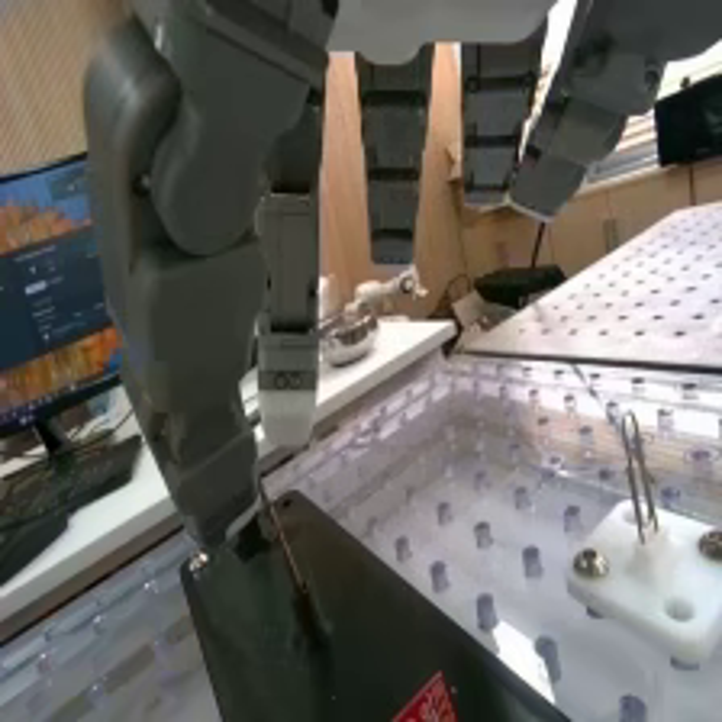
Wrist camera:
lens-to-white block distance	13.0 centimeters
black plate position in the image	378,620
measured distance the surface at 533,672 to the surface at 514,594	2.7 centimeters
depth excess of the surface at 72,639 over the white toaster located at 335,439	not in view
